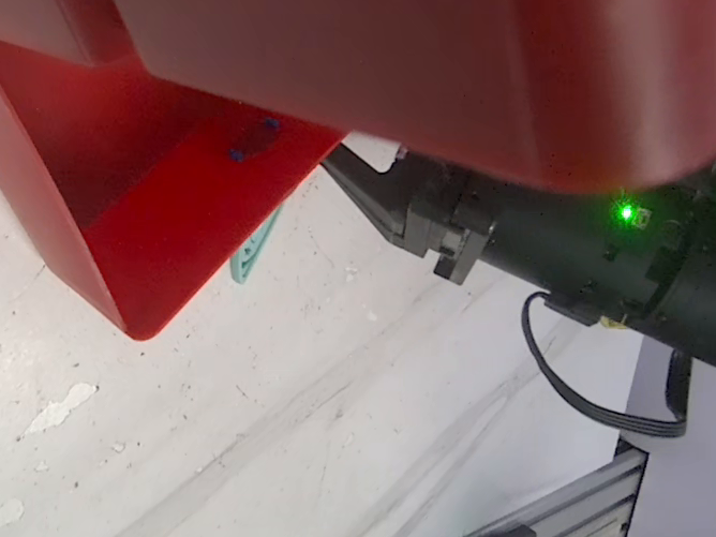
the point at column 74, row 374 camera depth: 29.6cm
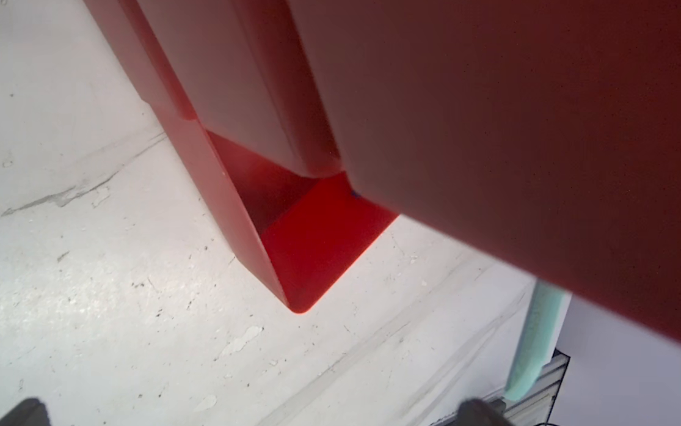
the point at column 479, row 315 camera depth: 52.7cm
